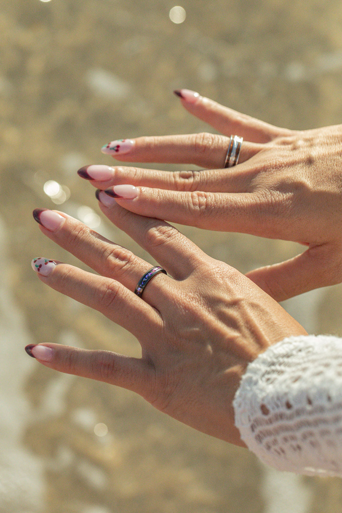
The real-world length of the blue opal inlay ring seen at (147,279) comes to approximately 1.8 cm.
